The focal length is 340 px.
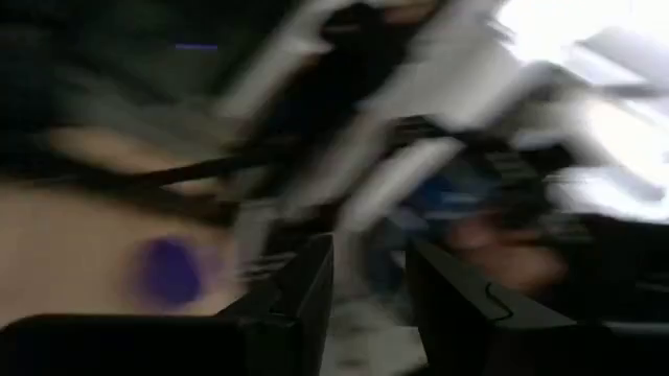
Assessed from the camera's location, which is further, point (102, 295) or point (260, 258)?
point (260, 258)

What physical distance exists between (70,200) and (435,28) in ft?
2.10

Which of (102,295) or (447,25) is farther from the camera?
(447,25)

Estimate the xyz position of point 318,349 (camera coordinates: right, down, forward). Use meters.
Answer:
(-0.005, 0.037, 0.079)

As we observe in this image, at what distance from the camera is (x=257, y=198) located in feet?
2.33

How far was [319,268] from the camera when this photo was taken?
0.08m

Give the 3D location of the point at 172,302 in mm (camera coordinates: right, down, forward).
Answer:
(-248, 167, 505)

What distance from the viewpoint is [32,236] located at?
428 mm

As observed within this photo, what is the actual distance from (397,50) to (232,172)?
1.262 ft

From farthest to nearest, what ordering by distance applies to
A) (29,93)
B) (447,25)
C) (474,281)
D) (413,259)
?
1. (447,25)
2. (29,93)
3. (413,259)
4. (474,281)

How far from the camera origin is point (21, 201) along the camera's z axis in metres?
0.45

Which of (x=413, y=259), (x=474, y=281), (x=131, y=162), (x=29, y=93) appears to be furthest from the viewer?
(x=131, y=162)

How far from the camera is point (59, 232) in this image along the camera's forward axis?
1.493 feet

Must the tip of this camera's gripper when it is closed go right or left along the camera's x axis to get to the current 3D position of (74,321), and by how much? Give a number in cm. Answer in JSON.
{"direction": "left", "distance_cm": 3.8}

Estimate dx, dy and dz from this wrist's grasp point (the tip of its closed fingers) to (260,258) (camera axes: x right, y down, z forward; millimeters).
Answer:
(-172, 123, 604)

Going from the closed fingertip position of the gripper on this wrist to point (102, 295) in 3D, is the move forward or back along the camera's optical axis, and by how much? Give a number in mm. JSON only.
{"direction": "forward", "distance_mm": 328}

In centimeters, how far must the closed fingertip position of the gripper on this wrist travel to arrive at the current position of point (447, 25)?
58.2

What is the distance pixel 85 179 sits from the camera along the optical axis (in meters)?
0.54

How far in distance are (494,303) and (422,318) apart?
1.14 inches

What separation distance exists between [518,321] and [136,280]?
550mm

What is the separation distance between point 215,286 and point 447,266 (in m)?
0.58

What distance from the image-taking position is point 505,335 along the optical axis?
0.05m

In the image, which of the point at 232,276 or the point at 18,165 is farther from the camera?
the point at 232,276

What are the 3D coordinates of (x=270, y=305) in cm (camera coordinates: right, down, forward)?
(-1.2, 2.1, 6.2)

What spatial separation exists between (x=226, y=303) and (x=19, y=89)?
414 mm

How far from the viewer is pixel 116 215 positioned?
54.4 centimetres

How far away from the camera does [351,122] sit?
0.64 m
